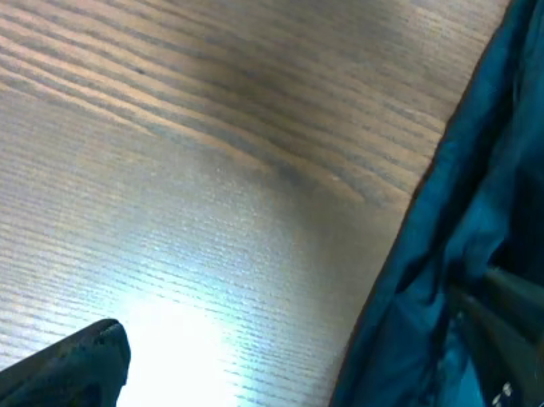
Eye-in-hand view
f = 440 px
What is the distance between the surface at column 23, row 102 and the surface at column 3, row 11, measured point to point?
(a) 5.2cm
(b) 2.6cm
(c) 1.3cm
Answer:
(a)
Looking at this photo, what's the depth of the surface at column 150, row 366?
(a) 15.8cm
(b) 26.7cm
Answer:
(b)
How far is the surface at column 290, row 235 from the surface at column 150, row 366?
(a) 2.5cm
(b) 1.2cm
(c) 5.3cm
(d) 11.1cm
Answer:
(d)
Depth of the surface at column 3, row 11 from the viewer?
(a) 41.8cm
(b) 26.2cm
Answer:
(b)
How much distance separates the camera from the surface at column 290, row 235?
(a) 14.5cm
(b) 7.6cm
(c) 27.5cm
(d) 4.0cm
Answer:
(c)
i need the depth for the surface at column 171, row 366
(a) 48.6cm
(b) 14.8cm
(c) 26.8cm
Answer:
(c)
